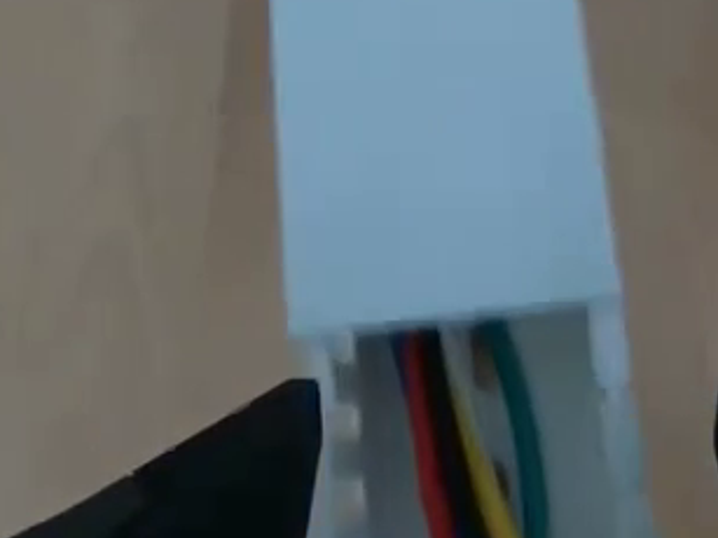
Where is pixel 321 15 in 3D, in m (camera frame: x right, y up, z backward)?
(-0.006, 0.043, -0.129)

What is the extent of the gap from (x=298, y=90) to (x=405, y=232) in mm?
31

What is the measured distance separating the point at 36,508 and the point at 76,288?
0.173ft

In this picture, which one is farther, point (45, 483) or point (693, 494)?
point (45, 483)

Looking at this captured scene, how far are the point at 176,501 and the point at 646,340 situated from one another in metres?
0.113

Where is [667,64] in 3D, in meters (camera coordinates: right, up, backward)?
(0.070, 0.046, -0.165)

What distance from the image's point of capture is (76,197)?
202mm

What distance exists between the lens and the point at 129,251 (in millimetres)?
194

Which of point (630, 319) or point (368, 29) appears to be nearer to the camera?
point (368, 29)

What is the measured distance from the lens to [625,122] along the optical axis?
0.165 meters

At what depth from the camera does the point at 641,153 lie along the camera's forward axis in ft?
0.533

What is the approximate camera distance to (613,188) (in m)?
0.162

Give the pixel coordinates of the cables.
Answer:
(473, 534)

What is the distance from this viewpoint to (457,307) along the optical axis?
0.382ft

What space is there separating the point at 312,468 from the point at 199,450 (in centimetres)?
2.4

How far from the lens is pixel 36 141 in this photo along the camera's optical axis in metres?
0.209

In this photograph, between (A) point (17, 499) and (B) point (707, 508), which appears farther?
(A) point (17, 499)

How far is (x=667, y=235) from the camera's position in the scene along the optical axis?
157 millimetres
